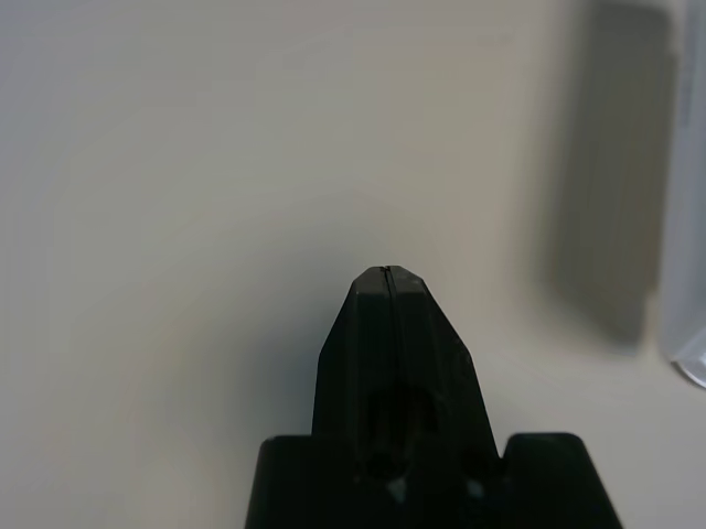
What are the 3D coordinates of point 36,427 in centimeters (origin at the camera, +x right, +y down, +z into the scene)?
(-14.1, 7.3, 19.4)

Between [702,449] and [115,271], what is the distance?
0.27m

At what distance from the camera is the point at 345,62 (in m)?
0.25

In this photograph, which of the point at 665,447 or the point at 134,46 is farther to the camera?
the point at 134,46

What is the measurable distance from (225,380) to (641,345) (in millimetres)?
180

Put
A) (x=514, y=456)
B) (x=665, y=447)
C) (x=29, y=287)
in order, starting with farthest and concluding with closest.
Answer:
1. (x=29, y=287)
2. (x=665, y=447)
3. (x=514, y=456)

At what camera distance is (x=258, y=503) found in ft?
0.18

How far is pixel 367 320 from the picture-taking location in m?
0.09

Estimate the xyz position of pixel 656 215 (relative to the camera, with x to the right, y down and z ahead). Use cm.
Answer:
(14.1, -2.3, 20.0)

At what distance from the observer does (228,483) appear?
0.18 metres

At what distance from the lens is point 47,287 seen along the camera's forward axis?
218mm

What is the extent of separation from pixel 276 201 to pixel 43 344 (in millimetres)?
131

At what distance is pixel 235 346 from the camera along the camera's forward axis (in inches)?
7.80

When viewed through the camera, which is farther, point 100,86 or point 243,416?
point 100,86

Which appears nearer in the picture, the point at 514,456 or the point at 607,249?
the point at 514,456

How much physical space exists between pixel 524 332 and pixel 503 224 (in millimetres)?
52

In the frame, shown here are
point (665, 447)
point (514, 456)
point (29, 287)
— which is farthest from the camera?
point (29, 287)

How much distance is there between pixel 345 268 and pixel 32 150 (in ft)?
0.65

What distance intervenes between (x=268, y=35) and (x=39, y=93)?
14.4cm

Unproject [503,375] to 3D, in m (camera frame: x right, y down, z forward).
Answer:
(0.064, 0.046, 0.184)

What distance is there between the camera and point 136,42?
270mm

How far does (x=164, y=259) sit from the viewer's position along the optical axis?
217 mm

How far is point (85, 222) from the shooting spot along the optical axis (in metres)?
0.23
